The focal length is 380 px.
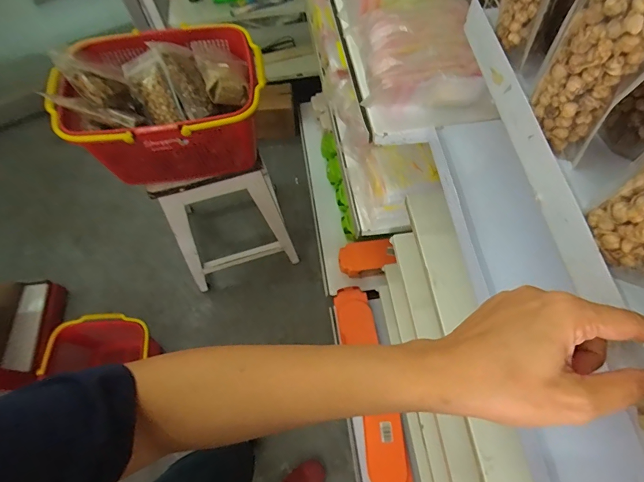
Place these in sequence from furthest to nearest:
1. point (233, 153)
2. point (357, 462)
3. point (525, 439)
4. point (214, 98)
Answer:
point (357, 462)
point (233, 153)
point (214, 98)
point (525, 439)

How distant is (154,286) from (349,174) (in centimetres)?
92.0

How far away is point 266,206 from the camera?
1.17 meters

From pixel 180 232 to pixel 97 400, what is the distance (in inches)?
36.60

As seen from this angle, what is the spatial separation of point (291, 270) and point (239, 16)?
44.78 inches

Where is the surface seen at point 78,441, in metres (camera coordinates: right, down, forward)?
(-0.152, 0.125, 0.236)

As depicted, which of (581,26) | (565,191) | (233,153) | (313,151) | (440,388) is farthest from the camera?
(313,151)

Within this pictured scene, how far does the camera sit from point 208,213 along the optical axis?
1600 millimetres

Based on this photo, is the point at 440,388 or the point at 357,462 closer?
the point at 440,388

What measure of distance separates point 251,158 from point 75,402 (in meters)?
0.74

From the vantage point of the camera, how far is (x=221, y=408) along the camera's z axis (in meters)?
0.25

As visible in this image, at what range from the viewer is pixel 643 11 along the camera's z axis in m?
0.20

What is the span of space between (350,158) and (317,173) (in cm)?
81.6

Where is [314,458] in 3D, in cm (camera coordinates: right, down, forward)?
(-2.3, 69.7, 120.6)

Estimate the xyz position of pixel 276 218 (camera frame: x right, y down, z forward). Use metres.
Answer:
(-0.150, -0.075, 1.246)

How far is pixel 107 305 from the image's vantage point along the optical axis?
138.2 centimetres

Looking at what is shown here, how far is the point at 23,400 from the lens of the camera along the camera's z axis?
0.779 ft

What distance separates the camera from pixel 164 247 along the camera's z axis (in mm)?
1800

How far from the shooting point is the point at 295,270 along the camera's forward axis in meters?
1.51

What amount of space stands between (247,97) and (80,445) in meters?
0.69

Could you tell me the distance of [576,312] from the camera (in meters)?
0.20

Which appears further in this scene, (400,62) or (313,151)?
(313,151)

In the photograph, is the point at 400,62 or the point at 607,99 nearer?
the point at 607,99
